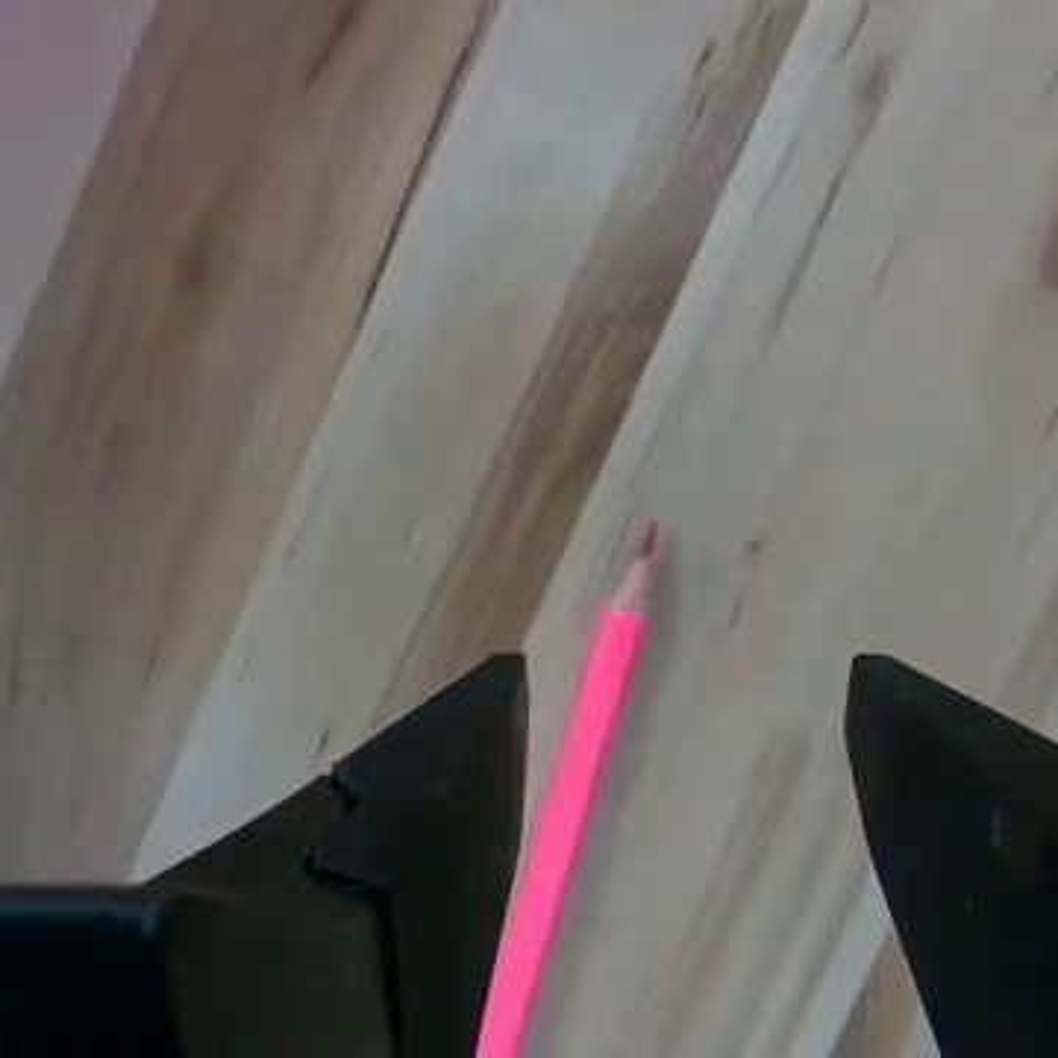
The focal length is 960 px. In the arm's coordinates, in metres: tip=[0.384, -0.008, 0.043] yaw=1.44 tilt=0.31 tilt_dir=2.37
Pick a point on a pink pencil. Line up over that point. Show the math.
Pink pencil: at (568, 777)
Spot straight below the gripper: (618, 617)
Offset right in the picture ~ -0.009 m
Offset up in the picture ~ -0.027 m
Picture right, in the arm's axes = (cos(yaw), sin(yaw)) = (cos(1.44), sin(1.44)) = (0.130, 0.991)
Picture up, in the arm's axes = (-sin(yaw), cos(yaw)) = (-0.991, 0.130)
Move = offset right * picture right + offset up * picture up = -0.009 * (0.130, 0.991) + (-0.027) * (-0.991, 0.130) = (0.026, -0.012) m
New position = tip + move = (0.384, -0.008) + (0.026, -0.012) = (0.410, -0.020) m
Distance to move = sqrt(0.026**2 + (-0.012)**2) = 0.029 m
Lined up to begin with (within 0.02 m)? 0.029 >= 0.02, so no
